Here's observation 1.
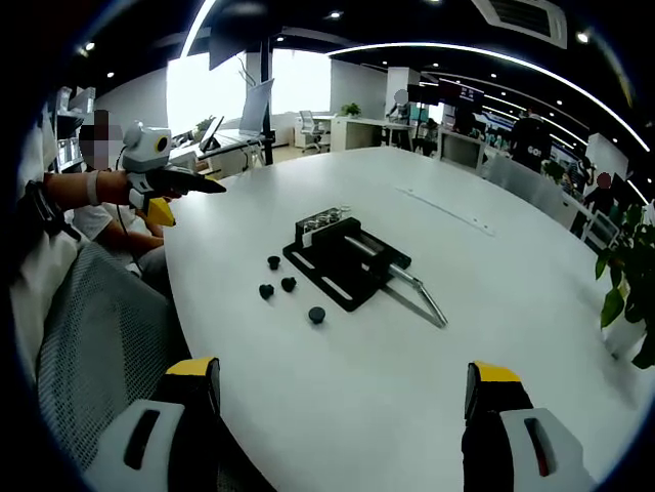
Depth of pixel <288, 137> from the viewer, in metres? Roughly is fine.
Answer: 4.41
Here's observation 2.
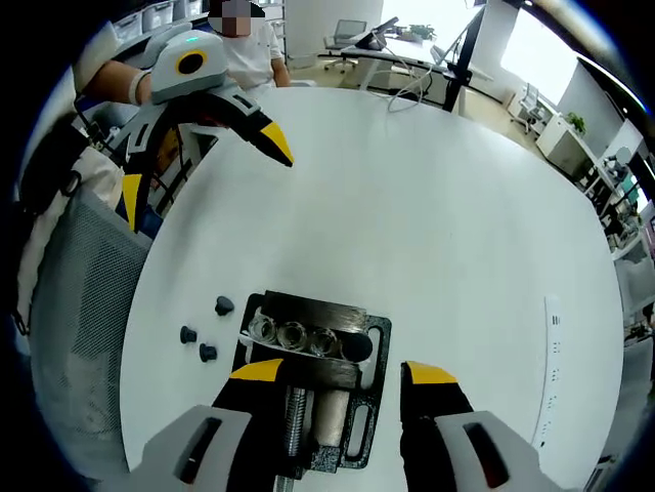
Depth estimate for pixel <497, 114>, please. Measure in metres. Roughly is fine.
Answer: 2.28
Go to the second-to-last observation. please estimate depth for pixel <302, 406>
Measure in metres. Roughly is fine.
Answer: 0.17
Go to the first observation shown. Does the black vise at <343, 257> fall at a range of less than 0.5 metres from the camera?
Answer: yes
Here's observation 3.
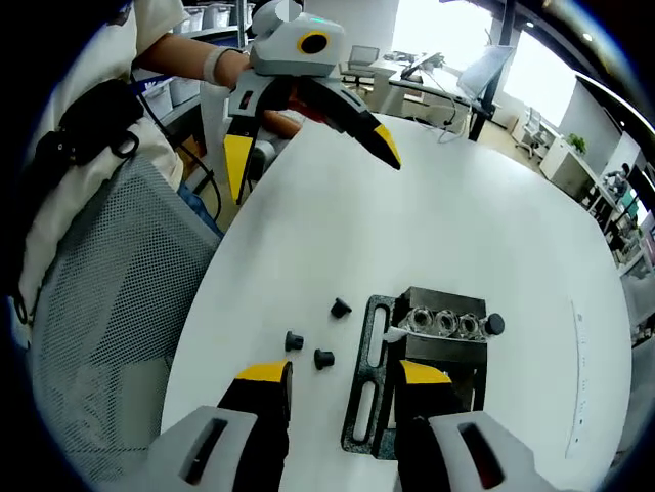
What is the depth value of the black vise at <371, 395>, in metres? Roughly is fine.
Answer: 0.16
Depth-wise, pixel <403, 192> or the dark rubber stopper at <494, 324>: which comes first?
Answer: dark rubber stopper at <494, 324>
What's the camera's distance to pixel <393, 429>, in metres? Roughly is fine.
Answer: 0.13
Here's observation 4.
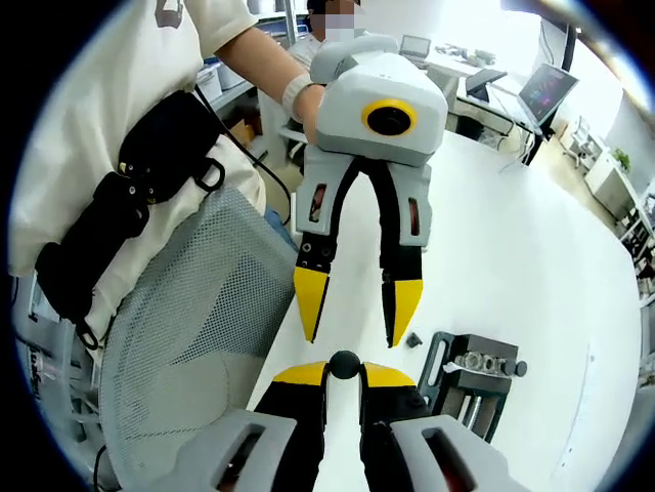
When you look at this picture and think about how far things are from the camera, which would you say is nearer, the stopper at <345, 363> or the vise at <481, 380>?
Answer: stopper
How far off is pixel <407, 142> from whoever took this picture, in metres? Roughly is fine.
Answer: 0.11
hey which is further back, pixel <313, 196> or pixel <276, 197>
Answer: pixel <276, 197>
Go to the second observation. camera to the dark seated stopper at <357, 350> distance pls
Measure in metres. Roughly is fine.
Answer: 0.13
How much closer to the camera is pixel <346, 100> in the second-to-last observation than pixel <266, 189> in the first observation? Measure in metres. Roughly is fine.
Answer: 0.36
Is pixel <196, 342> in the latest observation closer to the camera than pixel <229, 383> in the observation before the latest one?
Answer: no
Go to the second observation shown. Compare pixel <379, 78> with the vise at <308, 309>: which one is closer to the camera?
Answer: vise at <308, 309>
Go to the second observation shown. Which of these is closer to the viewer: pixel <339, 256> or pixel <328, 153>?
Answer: pixel <339, 256>
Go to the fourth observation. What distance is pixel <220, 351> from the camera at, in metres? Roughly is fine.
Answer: 0.23
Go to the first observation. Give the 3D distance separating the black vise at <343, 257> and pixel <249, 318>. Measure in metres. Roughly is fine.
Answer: 0.15
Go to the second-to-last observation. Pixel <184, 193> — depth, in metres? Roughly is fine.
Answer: 0.24
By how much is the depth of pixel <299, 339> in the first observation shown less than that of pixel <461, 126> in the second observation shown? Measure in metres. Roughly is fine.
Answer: 0.15
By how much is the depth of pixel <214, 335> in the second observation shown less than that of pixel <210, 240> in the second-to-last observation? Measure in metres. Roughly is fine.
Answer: 0.06
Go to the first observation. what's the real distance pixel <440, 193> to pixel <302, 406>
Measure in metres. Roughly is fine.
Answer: 0.64
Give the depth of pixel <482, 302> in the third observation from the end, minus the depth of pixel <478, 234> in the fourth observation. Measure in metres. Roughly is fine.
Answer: -0.09
